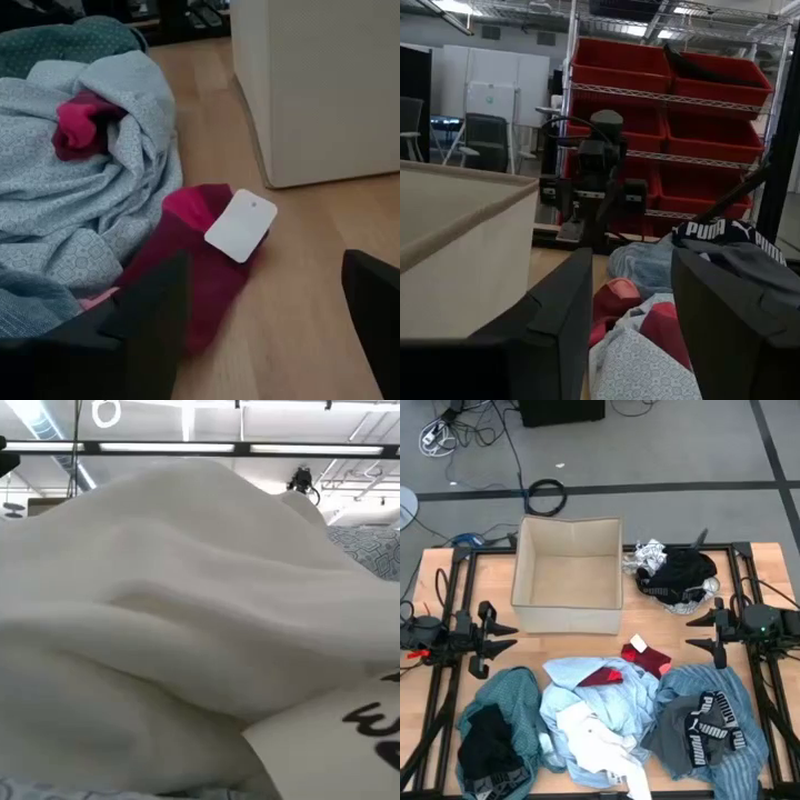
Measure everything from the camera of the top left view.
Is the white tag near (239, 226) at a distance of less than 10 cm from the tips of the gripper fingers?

no

